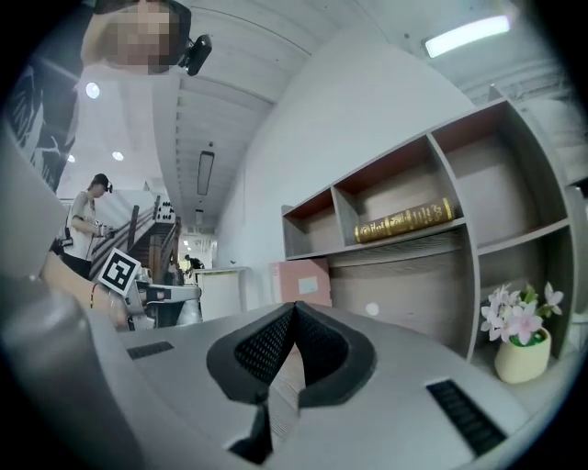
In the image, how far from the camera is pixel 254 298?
1346mm

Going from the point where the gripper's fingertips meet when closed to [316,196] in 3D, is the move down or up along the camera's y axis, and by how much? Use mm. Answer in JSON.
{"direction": "up", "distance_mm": 194}

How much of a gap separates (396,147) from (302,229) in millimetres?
539

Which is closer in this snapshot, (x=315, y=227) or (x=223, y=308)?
(x=315, y=227)

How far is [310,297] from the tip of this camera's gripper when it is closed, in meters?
0.424

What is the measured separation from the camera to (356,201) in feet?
1.636

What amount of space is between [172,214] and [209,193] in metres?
2.102

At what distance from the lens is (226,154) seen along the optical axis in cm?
201.8

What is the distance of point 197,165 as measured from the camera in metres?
2.098

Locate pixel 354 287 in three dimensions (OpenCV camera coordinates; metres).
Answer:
(0.227, 0.202, 0.487)

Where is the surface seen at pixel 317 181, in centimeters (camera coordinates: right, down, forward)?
(11.8, -27.9, 69.0)

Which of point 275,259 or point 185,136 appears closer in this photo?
point 275,259

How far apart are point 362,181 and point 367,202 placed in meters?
0.089

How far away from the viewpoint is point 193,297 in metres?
0.208

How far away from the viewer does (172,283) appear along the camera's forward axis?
2.640 m

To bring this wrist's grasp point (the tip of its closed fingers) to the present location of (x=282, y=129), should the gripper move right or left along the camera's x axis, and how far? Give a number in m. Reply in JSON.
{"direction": "left", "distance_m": 0.098}

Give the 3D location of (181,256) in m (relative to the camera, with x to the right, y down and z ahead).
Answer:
(-3.638, 0.697, 3.715)

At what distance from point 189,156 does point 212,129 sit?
73.1 centimetres

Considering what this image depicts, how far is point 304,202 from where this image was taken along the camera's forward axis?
54.3 centimetres

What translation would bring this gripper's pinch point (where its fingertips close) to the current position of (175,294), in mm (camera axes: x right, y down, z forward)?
(-205, 52, 83)

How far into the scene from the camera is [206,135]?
1570mm

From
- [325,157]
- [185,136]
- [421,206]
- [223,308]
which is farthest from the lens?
[185,136]

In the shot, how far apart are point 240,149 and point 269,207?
1595 millimetres

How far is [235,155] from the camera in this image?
2.083m

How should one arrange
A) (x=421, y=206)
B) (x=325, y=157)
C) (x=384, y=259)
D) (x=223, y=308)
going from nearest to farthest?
(x=421, y=206)
(x=384, y=259)
(x=325, y=157)
(x=223, y=308)

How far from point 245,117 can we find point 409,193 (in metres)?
2.068

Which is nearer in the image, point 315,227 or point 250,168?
point 315,227
